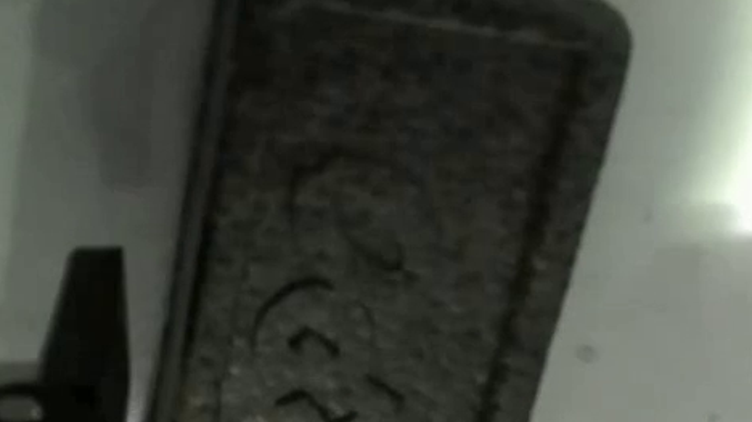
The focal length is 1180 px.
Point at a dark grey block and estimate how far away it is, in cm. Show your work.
Pixel: (416, 58)
Edge pixels: (186, 206), (568, 278)
Size in pixels = sqrt((568 - 186)^2 + (278 - 206)^2) = 389 px
Actual size: about 5.4 cm
Distance from the camera = focal length * actual size / size in pixels = 1180 * 5.4 / 389 = 16.4 cm
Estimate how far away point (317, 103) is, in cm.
15.7
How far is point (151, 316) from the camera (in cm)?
18.6
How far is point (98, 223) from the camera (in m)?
0.182
